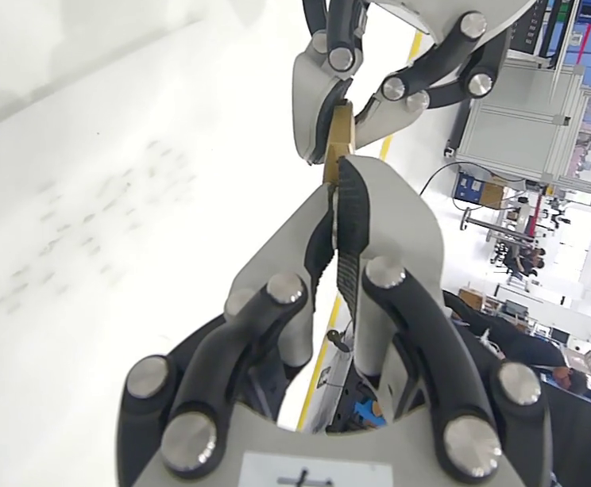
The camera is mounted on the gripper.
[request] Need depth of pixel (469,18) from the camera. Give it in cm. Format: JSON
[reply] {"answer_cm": 10.9}
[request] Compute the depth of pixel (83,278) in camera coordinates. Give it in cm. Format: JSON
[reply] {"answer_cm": 26.6}
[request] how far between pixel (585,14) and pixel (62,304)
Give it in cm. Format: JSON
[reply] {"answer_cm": 332.8}
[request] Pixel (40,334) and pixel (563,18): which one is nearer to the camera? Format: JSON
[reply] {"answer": "pixel (40,334)"}
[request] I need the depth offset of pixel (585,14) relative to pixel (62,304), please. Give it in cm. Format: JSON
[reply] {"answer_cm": 195.1}
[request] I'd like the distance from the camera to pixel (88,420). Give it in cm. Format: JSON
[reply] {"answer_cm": 31.6}
